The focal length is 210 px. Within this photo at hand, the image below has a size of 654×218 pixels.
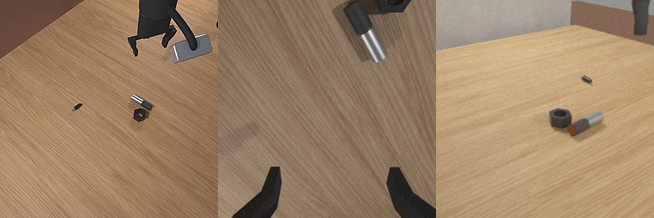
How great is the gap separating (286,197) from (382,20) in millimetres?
321

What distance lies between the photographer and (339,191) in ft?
1.219

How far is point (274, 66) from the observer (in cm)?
25.5

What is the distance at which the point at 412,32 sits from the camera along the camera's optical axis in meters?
0.238

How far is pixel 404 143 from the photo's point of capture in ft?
1.040

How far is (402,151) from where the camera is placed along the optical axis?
12.82 inches

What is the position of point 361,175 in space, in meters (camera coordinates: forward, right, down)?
(0.351, 0.056, 0.108)

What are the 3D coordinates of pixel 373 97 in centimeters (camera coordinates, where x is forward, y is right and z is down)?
(27.8, 5.9, -1.5)

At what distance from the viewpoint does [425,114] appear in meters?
0.292

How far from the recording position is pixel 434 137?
312mm

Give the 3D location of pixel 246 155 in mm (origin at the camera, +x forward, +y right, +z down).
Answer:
(328, -126, 73)

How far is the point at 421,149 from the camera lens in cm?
32.3

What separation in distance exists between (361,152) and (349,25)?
0.600 ft

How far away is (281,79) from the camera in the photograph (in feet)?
0.866

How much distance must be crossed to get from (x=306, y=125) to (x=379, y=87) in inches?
4.33

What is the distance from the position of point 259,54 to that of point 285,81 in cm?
4.4

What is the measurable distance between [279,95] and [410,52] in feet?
0.539
